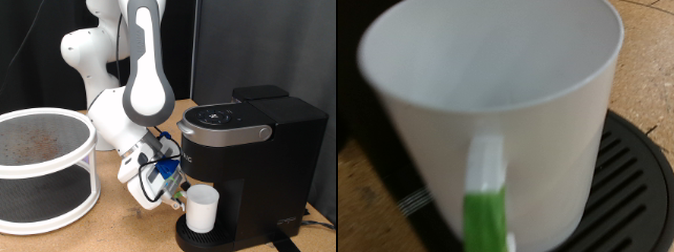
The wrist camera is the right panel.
The range from the camera to the cup located at column 500, row 120 is 8 cm.
Taking depth into account, the cup located at column 500, row 120 and the spot at pixel column 382, row 144 are 10 cm apart.
A straight line from the spot at pixel column 407, row 154 to the spot at pixel column 441, row 217 would be 4 cm long.
The camera's distance to the spot at pixel column 382, row 144 comes out to 16 cm.
The direct distance between the spot at pixel column 557, row 7 and the spot at pixel column 422, row 85 works out to 6 cm.
In camera coordinates, the spot at pixel column 607, row 163 has a depth of 17 cm.
